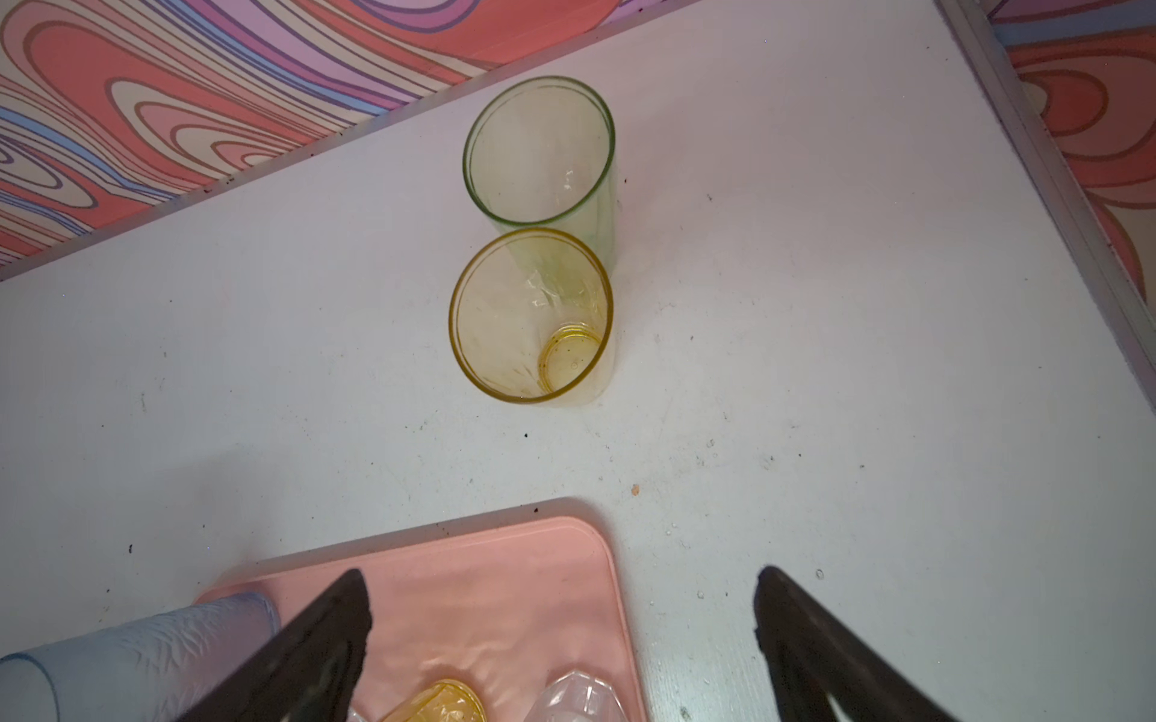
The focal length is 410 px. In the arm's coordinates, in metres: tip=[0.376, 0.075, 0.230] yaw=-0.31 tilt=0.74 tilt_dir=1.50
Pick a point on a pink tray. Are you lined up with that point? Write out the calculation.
Pink tray: at (495, 607)
Spot straight below the gripper: (622, 508)
Gap right in the picture ≈ -0.097 m
Gap up in the picture ≈ -0.070 m
Picture right, in the arm's axes = (cos(yaw), sin(yaw)) = (cos(-0.31), sin(-0.31)) = (0.952, -0.305)
Picture up, in the arm's axes = (-sin(yaw), cos(yaw)) = (0.305, 0.952)
Move = gap right × picture right + gap up × picture up = -0.097 × (0.952, -0.305) + (-0.070) × (0.305, 0.952) = (-0.114, -0.037) m
Target = tip + move = (0.376, 0.075) + (-0.114, -0.037) = (0.262, 0.038) m
Distance to move = √((-0.114)² + (-0.037)²) = 0.120 m
Lined up (within 0.02 m)? 0.120 ≥ 0.02, so no
